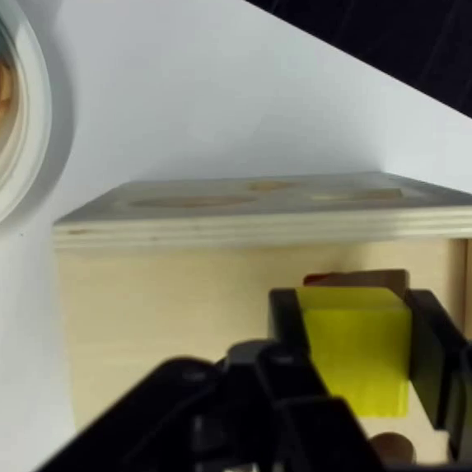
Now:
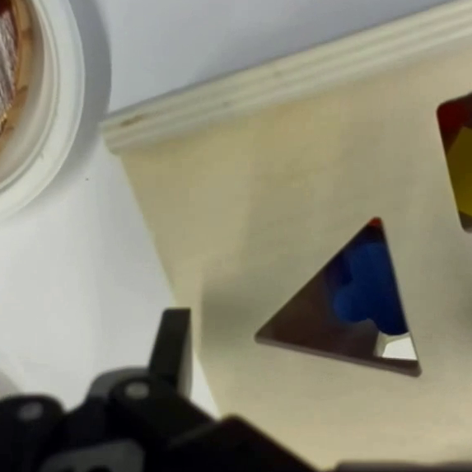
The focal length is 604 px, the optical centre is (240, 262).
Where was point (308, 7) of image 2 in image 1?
[247, 148]
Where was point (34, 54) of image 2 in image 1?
[6, 119]
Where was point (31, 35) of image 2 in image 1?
[9, 103]
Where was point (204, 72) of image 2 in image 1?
[149, 174]
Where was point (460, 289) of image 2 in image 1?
hidden
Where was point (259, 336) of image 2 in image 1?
hidden
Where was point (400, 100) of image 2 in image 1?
[282, 267]
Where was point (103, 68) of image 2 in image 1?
[63, 147]
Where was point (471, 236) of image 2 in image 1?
hidden
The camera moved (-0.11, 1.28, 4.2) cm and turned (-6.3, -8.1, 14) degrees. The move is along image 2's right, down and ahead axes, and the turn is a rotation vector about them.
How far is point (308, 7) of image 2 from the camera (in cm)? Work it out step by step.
Same point in image 1: (247, 148)
Lens distortion: small
Without the rotation = (247, 148) rotated by (6.3, 8.1, -14) degrees = (296, 68)
Parallax in y = 68 - 7 = 61 px
Pixels from centre = 68 - 262 = -194 px
Depth = (focal length * move down - pixels from centre * move ahead) / parallax = (604 * 1.28 - (-194) * 4.2) / 61 = (773.12 - (-814.8)) / 61 = 1587.92 / 61 = 26.0 cm
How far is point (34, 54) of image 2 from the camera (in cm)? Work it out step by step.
Same point in image 1: (6, 119)
Lens distortion: small
Without the rotation = (6, 119) rotated by (6.3, 8.1, -14) degrees = (60, 106)
Parallax in y = 106 - 54 = 52 px
Pixels from centre = 106 - 262 = -156 px
Depth = (focal length * move down - pixels from centre * move ahead) / parallax = (604 * 1.28 - (-156) * 4.2) / 52 = (773.12 - (-655.2)) / 52 = 1428.32 / 52 = 27.5 cm
